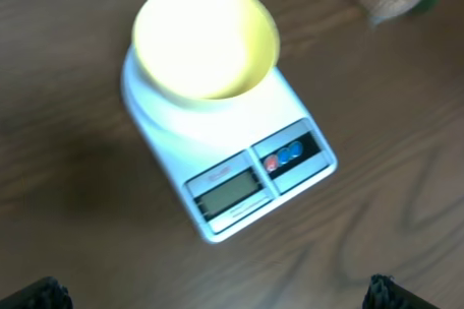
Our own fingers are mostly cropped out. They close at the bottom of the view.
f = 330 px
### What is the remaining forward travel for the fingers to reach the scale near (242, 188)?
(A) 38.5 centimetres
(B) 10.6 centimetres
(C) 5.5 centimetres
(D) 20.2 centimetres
D

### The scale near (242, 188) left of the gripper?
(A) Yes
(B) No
B

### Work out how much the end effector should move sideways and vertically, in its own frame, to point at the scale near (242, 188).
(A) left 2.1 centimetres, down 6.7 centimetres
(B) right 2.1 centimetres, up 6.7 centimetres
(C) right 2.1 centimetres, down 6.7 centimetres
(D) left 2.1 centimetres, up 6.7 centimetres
C

